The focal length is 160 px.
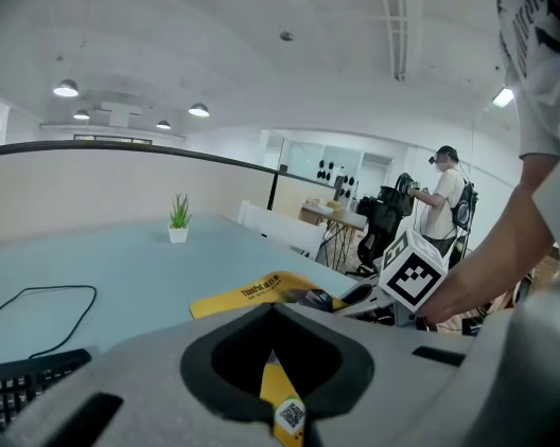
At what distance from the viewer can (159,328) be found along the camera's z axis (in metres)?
0.166

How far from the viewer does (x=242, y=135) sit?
13.902 feet

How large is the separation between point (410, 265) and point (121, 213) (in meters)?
0.723

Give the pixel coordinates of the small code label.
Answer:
(287, 414)

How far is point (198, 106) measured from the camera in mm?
3113

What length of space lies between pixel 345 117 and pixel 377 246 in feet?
8.757

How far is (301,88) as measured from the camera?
9.869 ft

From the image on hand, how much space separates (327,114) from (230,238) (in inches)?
138.99

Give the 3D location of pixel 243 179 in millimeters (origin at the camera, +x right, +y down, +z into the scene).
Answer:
(-195, -238, 825)

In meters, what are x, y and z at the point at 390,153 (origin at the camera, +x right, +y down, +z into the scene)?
(3.077, -1.933, 3.757)

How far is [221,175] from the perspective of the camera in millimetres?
696

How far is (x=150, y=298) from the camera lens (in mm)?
206

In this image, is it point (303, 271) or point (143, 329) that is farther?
point (303, 271)

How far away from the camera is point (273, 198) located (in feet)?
3.639

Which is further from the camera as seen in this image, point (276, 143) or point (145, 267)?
point (276, 143)

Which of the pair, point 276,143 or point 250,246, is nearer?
point 250,246

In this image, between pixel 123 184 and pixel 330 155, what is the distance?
526.7 cm

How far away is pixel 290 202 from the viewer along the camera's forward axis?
52.99 inches
